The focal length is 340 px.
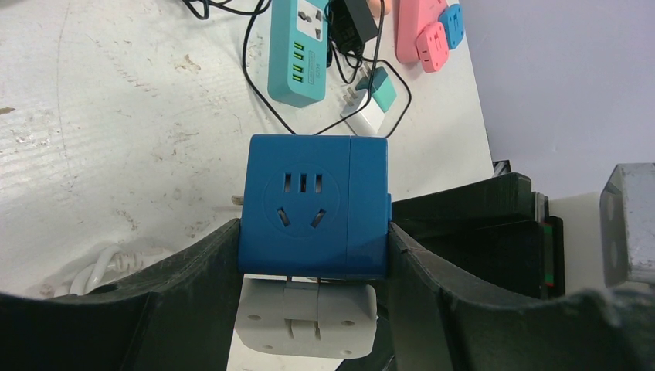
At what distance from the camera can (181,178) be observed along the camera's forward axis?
0.873ft

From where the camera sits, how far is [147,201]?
24.8 centimetres

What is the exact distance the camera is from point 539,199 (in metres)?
0.165

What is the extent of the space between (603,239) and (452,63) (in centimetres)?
55.5

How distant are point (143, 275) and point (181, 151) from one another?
200 mm

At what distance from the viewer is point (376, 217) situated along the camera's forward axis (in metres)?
0.132

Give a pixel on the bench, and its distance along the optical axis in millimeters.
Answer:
(116,116), 235 millimeters

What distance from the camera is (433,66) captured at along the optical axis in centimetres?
46.3

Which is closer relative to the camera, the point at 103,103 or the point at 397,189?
the point at 103,103

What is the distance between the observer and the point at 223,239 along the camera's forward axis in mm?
118

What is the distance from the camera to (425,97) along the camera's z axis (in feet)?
1.771

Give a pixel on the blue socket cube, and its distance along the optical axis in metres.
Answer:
(313, 216), 0.132 metres

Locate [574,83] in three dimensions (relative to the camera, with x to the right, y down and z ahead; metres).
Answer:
(0.483, -0.205, 0.642)

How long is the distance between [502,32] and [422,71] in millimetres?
285

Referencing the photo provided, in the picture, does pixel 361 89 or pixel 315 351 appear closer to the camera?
pixel 315 351

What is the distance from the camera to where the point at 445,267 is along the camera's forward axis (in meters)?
0.093

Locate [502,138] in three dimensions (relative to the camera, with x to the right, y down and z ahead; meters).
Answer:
(0.413, -0.119, 0.777)

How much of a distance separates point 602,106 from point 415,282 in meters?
0.760

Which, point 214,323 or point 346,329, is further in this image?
point 346,329
